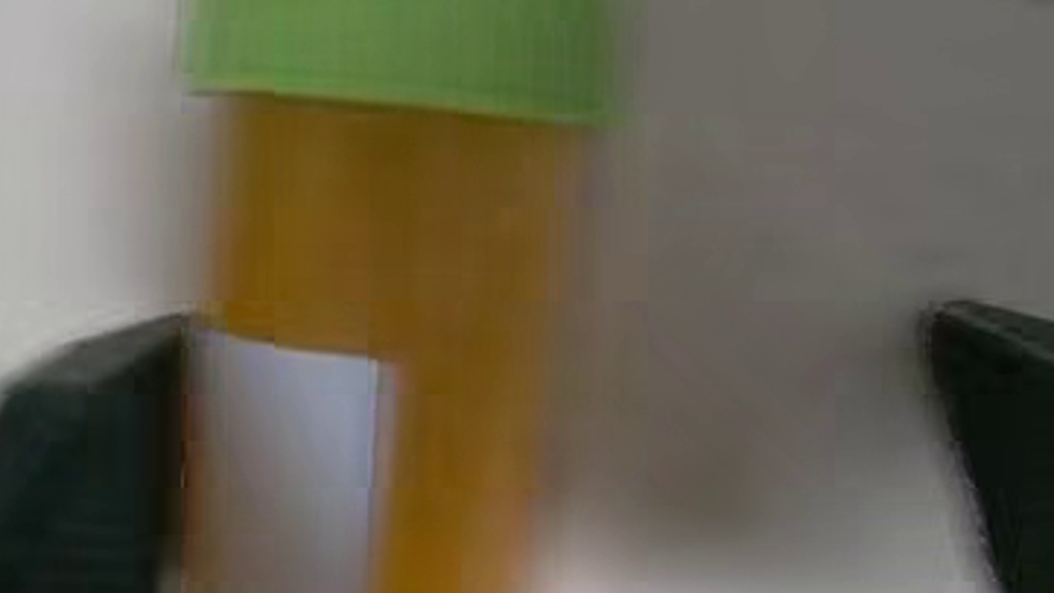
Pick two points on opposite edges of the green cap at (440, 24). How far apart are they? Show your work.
Real size: about 3.2 cm
Edges: (185, 1), (612, 40)
Size in pixels = sqrt((612 - 185)^2 + (40 - 1)^2) = 429 px
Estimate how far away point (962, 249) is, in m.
0.101
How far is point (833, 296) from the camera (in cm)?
10.2
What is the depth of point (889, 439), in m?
0.102
